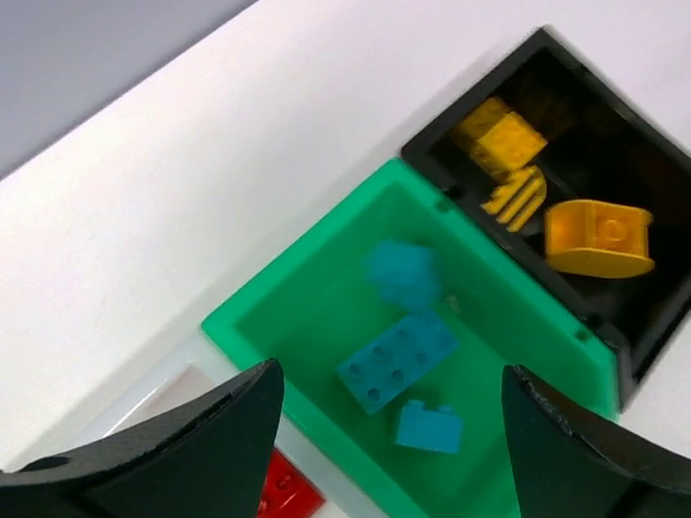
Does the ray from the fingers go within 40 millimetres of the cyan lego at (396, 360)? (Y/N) N
